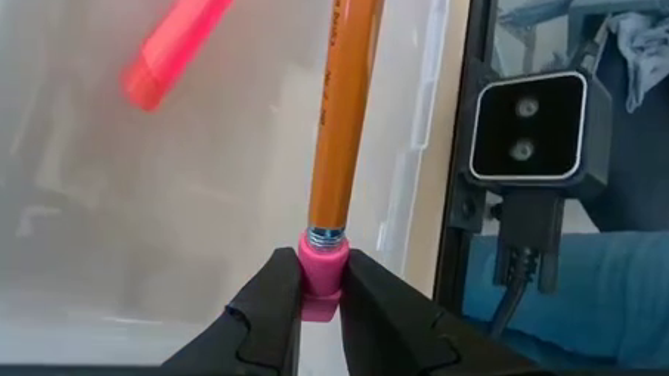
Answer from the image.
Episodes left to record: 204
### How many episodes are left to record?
204 episodes

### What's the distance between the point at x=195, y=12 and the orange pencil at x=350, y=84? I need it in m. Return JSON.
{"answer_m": 0.076}

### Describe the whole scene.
A black gripper pinches the pink end of an orange pencil above a pale, whitish bin. A bright pink-red object lies in the bin at the upper left. On the right, outside the bin, there is a black device with two round lenses and a cable, with blue fabric nearby.

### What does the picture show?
It shows a gripper holding an orange pencil over a pale bin that has a bright pink-red object in it, with a black two-lens device off to the right.

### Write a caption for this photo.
A black gripper holds an orange pencil by its pink eraser end over a whitish bin.

